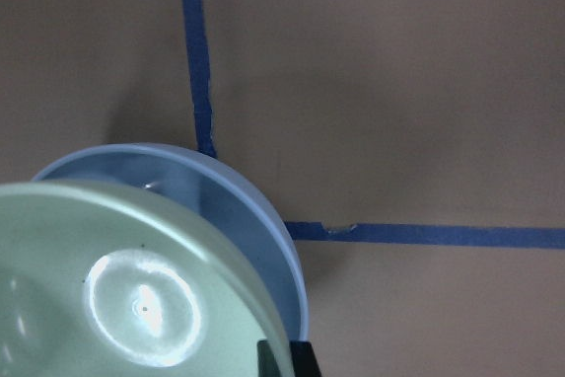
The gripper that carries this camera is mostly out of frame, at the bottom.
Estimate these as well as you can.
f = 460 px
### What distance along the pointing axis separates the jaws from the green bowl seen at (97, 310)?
3.6 centimeters

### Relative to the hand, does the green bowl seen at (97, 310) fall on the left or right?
Left

